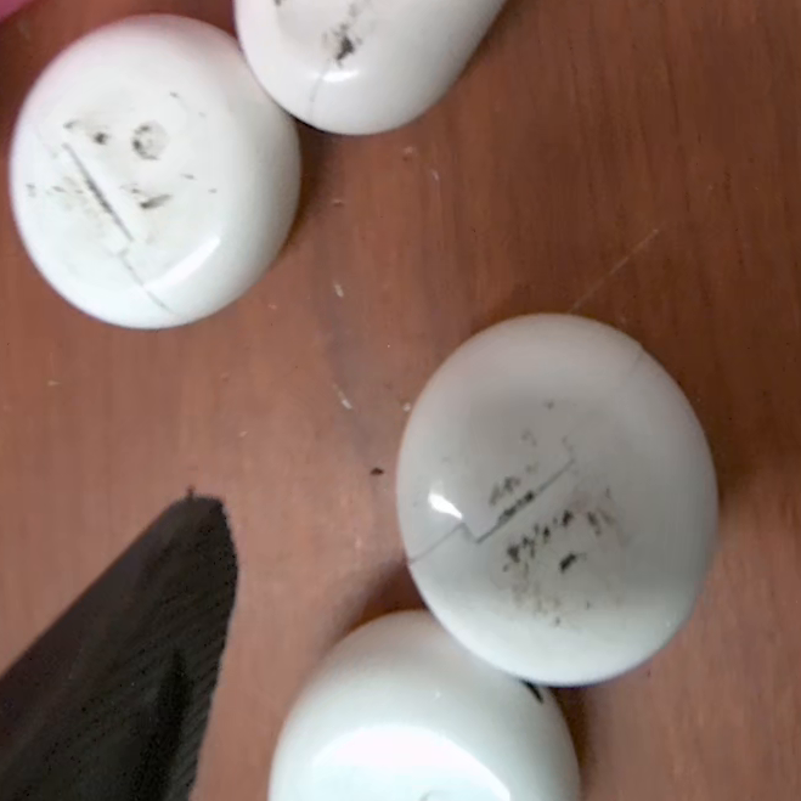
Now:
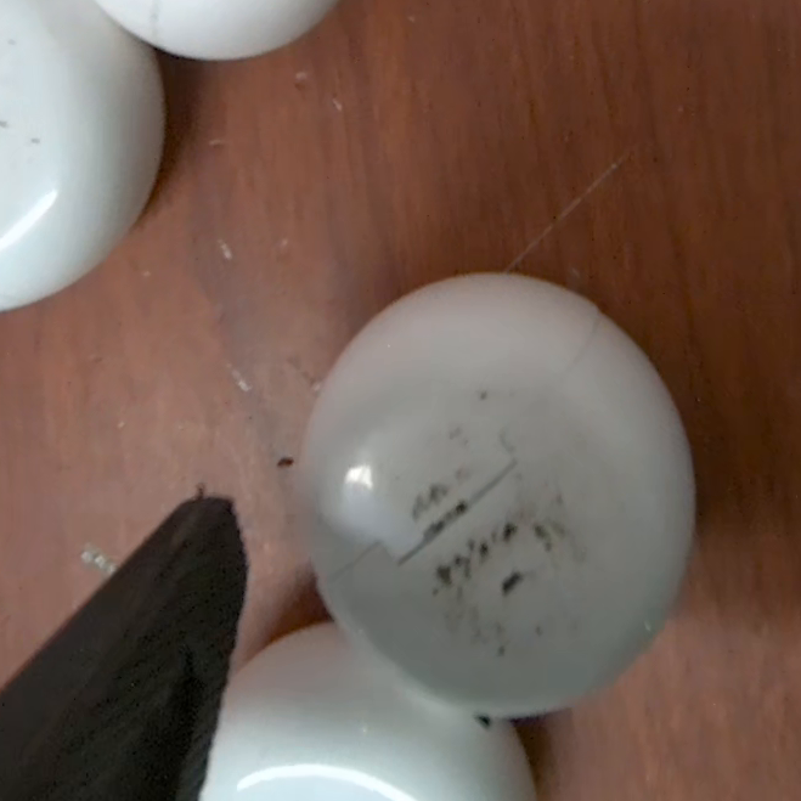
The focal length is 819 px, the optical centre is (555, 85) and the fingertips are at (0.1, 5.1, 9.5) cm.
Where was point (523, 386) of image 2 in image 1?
[581, 399]
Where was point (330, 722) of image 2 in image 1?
[411, 686]
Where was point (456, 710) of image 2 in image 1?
[517, 675]
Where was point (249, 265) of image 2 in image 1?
[357, 303]
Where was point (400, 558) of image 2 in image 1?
[478, 538]
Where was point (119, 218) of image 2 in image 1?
[264, 255]
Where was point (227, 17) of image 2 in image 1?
[365, 102]
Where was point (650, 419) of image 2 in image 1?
[681, 436]
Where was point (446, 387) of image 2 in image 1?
[521, 398]
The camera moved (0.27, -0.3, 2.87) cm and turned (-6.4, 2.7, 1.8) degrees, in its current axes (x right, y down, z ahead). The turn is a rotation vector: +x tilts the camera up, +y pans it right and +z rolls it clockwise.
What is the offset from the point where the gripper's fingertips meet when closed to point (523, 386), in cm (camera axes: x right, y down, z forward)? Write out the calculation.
In image 1: (581, 399)
Lens distortion: small
With the camera's turn undone = (581, 399) rotated by (6.4, -2.7, -1.8) degrees = (550, 297)
Disparity in y = 297 − 386 = -89 px
Pixels from centre = 297 − 85 = 212 px
Depth = (focal length × move down − pixels from centre × move ahead) / disparity = (819 × (-0.3) − 212 × 2.87) / (-89) = (-245.7 − 608.44) / (-89) = -854.14 / (-89) = 9.6 cm
Right of the camera ≈ -0.4 cm
Down from the camera ≈ 3.3 cm
From the fingertips = (right, down, depth) − fingertips = (-0.4, 3.3, 9.6) − (0.1, 5.1, 9.5) = (-0.5, -1.8, 0.1) cm
Would the fingertips close on that exact spot? maybe
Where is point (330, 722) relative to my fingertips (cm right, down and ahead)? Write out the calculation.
In image 1: (411, 686)
Lens distortion: small
With the camera's turn undone = (411, 686) rotated by (6.4, -2.7, -1.8) degrees = (399, 564)
Disparity in y = 564 − 722 = -158 px
Pixels from centre = 564 − 85 = 479 px
Depth = (focal length × move down − pixels from centre × move ahead) / disparity = (819 × (-0.3) − 479 × 2.87) / (-158) = (-245.7 − 1374.73) / (-158) = -1620.43 / (-158) = 10.3 cm
Right of the camera ≈ -2.8 cm
Down from the camera ≈ 7.5 cm
From the fingertips = (right, down, depth) − fingertips = (-2.8, 7.5, 10.3) − (0.1, 5.1, 9.5) = (-2.9, 2.4, 0.8) cm
Would the fingertips close on that exact spot? no
